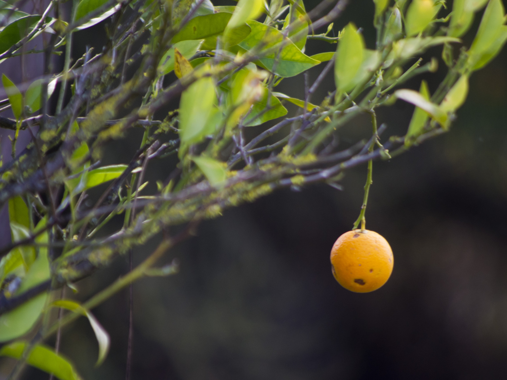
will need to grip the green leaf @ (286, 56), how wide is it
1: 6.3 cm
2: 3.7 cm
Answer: 2: 3.7 cm
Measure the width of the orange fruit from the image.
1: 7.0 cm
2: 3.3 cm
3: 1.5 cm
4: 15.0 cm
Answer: 1: 7.0 cm
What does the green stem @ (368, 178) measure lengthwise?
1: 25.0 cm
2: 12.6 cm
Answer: 2: 12.6 cm
